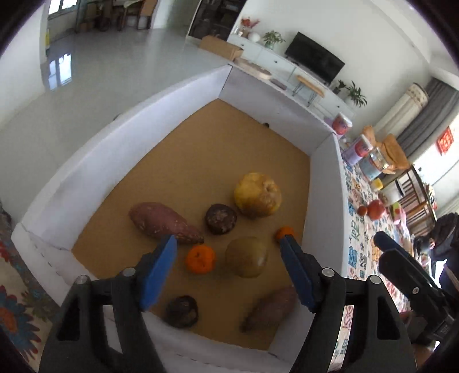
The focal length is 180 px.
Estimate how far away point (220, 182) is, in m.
0.271
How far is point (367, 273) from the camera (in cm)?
30.9
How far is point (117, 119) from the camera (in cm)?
14.0
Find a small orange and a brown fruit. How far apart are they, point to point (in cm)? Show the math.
Small orange: at (200, 260), depth ≈ 17.6 cm
Brown fruit: at (257, 194), depth ≈ 22.4 cm
Offset in the image plane ≈ 9.6 cm
Depth offset = 22.4 - 17.6 = 4.8 cm
Distance = √(offset in the image plane² + depth offset²) = √(9.6² + 4.8²) = 10.7 cm
